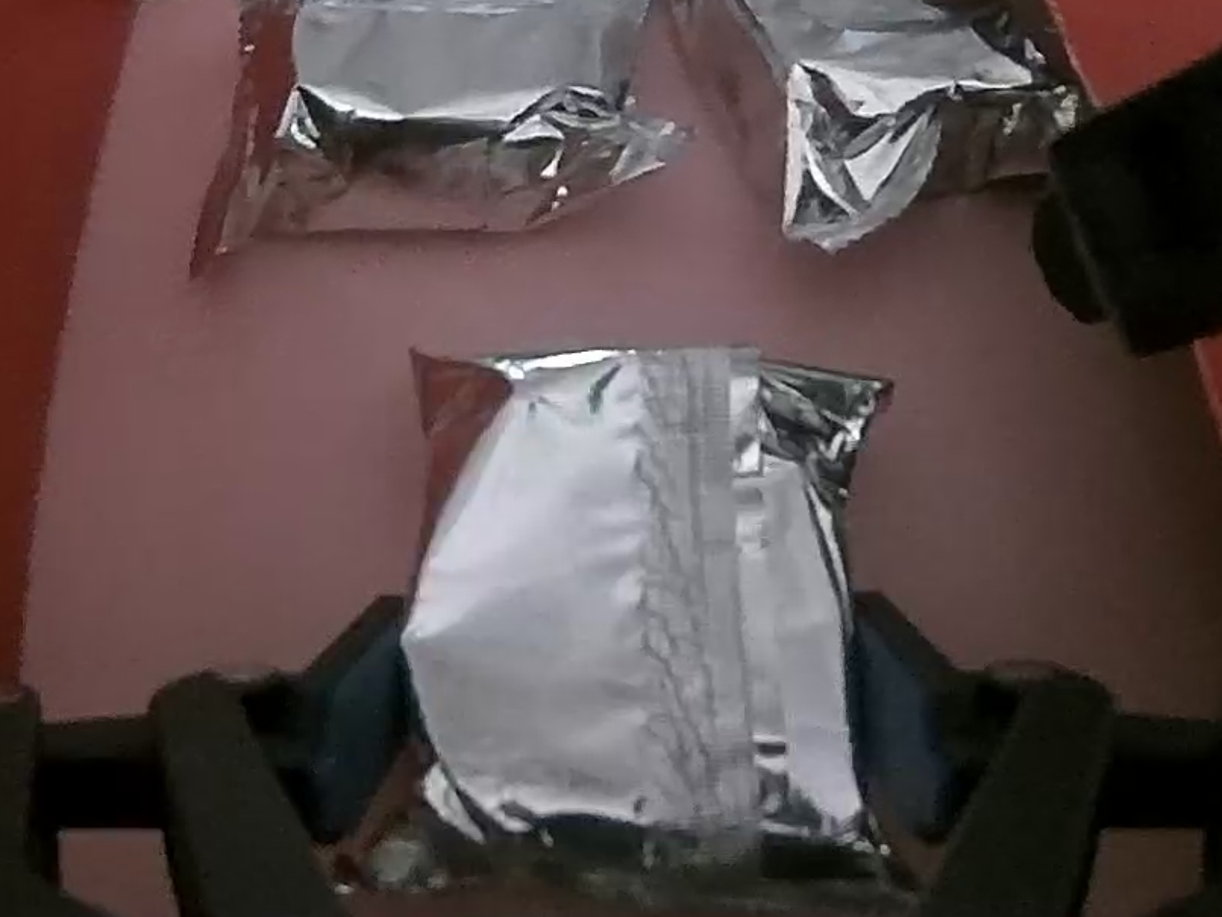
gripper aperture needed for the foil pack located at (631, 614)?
Around 5.5 cm.
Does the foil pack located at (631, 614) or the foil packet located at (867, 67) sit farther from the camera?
The foil packet.
